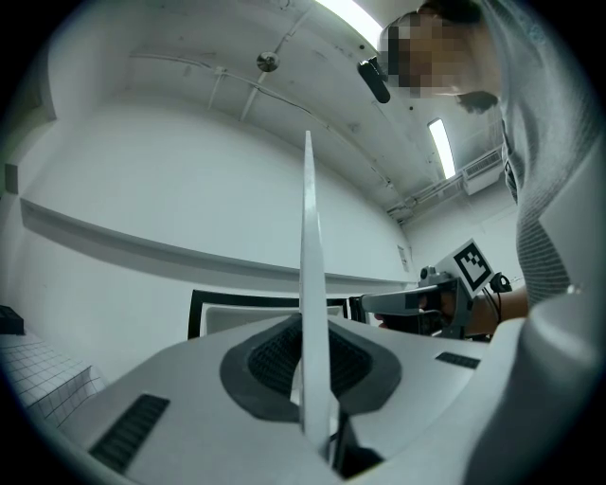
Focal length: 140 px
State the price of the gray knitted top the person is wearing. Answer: Can't tell from the photo.
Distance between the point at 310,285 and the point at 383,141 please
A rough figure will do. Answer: Approximately 9ft.
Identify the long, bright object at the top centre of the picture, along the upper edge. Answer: It is a ceiling light.
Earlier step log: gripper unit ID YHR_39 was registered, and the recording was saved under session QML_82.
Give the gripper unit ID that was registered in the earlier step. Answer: YHR_39
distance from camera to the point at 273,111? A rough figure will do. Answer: Close to 4ft.
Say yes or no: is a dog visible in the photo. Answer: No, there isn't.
